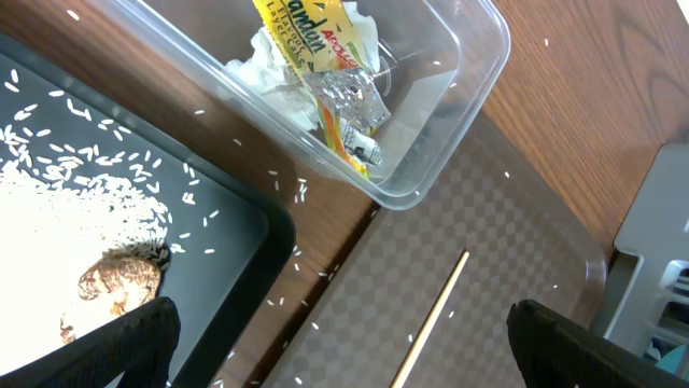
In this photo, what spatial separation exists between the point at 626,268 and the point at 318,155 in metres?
0.417

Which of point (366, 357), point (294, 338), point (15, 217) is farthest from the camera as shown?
point (366, 357)

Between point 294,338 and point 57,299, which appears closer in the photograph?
point 57,299

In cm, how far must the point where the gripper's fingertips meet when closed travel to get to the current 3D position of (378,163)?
13.2

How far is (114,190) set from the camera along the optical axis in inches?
8.41

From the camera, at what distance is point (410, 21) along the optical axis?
0.785 ft

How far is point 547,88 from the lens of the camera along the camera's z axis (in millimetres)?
358

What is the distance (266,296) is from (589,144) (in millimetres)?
382

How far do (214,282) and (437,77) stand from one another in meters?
0.211

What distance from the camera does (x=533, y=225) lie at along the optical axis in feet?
1.178

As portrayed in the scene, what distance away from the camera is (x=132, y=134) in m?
0.215

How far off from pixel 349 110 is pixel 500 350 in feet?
0.963

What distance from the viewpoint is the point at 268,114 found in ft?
0.511

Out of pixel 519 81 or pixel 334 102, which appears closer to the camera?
pixel 334 102

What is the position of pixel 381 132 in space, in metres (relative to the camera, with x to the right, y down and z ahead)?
(0.025, -0.046, 0.256)

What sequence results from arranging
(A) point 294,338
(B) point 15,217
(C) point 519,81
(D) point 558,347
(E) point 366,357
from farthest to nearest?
1. (C) point 519,81
2. (E) point 366,357
3. (A) point 294,338
4. (B) point 15,217
5. (D) point 558,347

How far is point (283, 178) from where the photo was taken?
10.13 inches

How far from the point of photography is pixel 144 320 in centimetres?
8.0

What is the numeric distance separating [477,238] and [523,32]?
0.206 meters

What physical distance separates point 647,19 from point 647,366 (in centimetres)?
52.4

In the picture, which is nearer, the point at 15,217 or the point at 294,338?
the point at 15,217

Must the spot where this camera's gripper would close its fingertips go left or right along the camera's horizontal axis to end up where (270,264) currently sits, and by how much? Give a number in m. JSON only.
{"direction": "left", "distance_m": 0.053}

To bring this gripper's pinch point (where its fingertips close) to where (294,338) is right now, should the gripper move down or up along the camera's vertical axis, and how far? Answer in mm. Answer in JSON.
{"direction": "down", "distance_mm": 77}

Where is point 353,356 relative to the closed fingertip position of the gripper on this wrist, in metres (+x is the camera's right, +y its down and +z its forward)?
(0.006, 0.100, 0.194)

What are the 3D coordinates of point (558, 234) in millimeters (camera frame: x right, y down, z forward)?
(228, 43, 376)

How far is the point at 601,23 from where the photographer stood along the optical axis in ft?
1.257

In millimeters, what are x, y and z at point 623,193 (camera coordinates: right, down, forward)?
(338, -1, 423)
